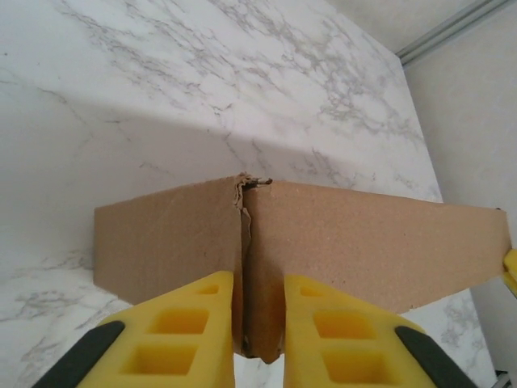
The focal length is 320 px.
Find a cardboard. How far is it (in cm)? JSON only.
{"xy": [401, 254], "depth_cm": 14.1}
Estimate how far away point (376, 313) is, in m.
0.068
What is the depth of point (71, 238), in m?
0.201
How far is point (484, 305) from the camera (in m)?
0.628
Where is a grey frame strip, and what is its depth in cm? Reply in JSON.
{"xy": [472, 14], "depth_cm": 68.4}
